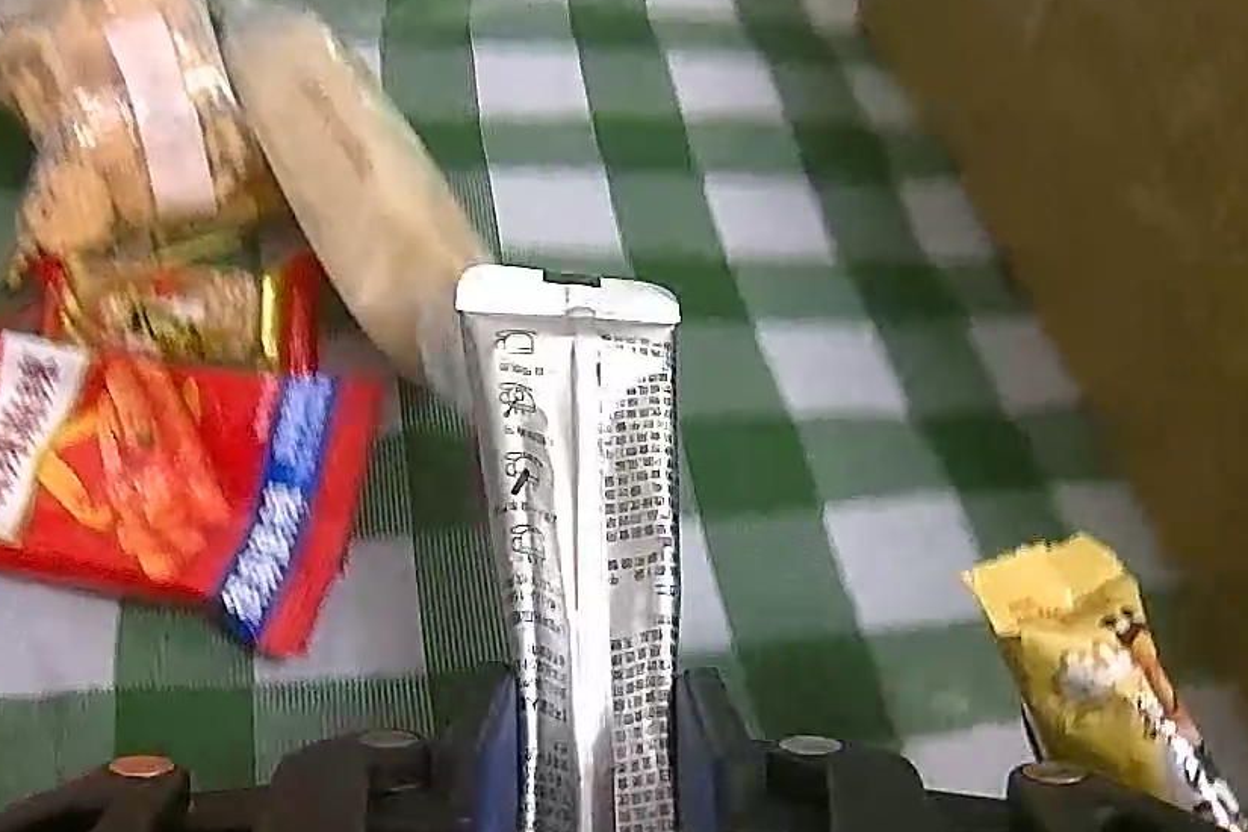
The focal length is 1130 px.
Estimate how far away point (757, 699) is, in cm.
22.3
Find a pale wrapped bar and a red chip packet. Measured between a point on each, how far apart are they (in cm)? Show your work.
Pale wrapped bar: pixel (363, 197), depth ≈ 24.2 cm
Red chip packet: pixel (91, 469), depth ≈ 22.2 cm
Offset in the image plane ≈ 8.2 cm
Depth offset = 24.2 − 22.2 = 2.0 cm
Total distance = √(offset in the image plane² + depth offset²) = √(8.2² + 2.0²) = 8.4 cm
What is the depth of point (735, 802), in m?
0.103
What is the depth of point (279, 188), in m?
0.273
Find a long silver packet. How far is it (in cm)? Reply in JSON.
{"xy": [583, 499], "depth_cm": 16.4}
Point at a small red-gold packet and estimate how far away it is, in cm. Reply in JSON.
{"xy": [182, 310], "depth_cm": 24.6}
